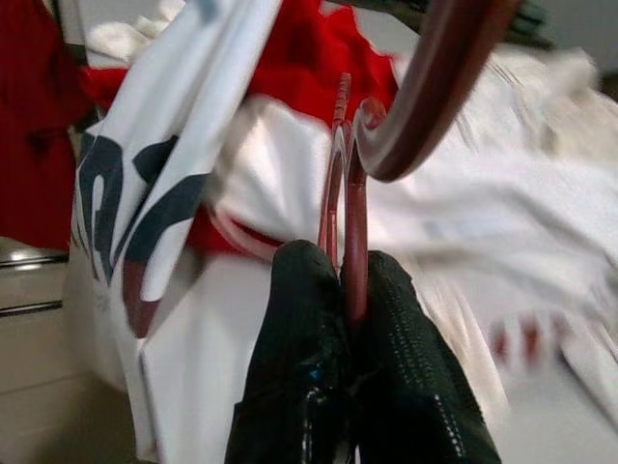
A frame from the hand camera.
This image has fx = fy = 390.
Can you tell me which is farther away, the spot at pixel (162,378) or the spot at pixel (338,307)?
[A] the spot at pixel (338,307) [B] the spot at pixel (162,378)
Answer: B
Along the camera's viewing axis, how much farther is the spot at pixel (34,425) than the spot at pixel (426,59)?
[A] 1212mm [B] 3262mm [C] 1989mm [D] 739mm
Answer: D
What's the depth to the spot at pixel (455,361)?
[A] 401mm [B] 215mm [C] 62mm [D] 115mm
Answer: C
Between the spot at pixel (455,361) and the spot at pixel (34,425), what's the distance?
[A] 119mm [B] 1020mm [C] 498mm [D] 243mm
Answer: B
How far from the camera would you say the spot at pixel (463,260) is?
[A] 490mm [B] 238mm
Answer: B
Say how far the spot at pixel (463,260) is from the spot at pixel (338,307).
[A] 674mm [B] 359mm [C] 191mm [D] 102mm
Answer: C
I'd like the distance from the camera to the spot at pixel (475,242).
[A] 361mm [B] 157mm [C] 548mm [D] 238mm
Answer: D
